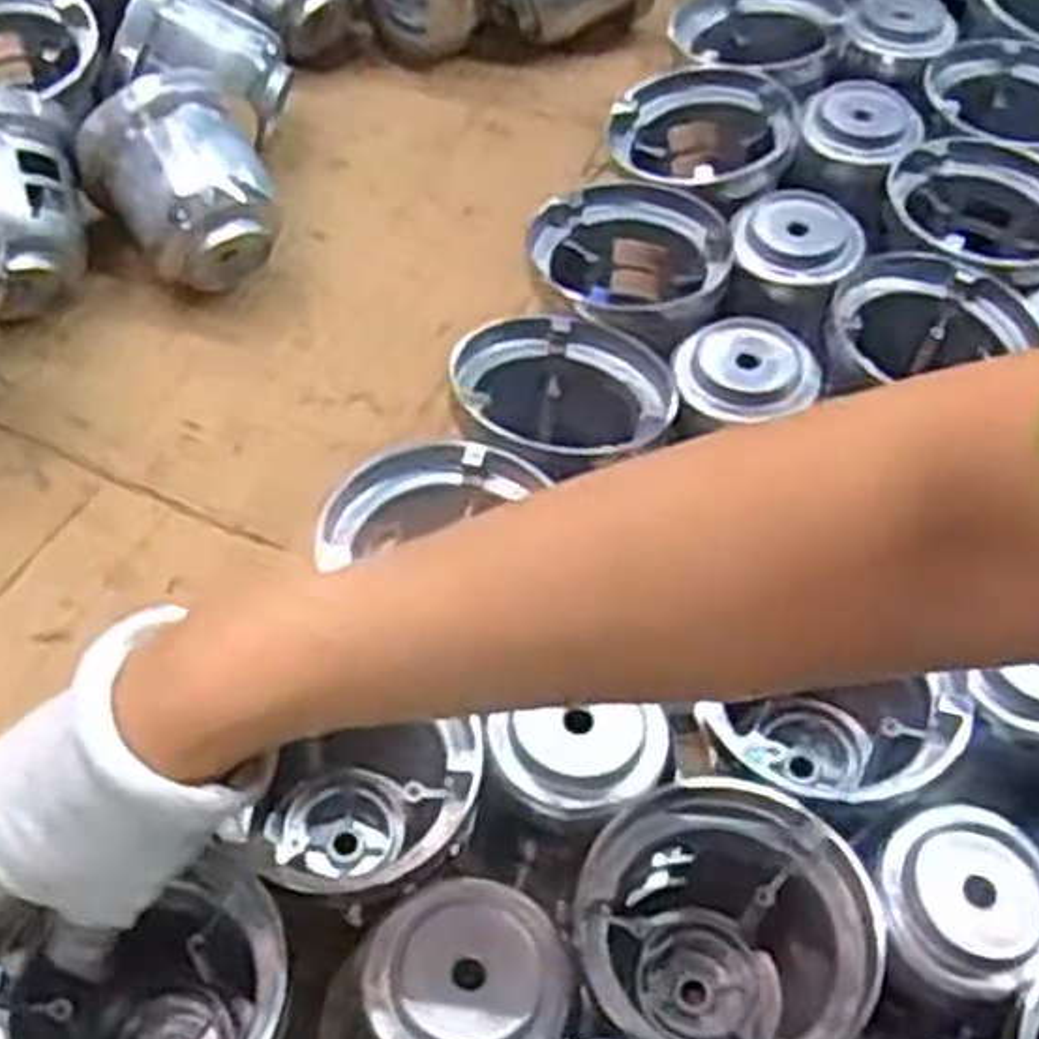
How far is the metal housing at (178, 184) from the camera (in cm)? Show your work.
Opposite edges: (113, 91), (258, 272)
Real span ≈ 11.4 cm
Apparent span = sqrt((258 - 113)^2 + (272 - 91)^2) = 232 px
Focal length ≈ 1340 px
Distance = focal length * real span / apparent span = 1340 * 11.4 / 232 = 65.8 cm
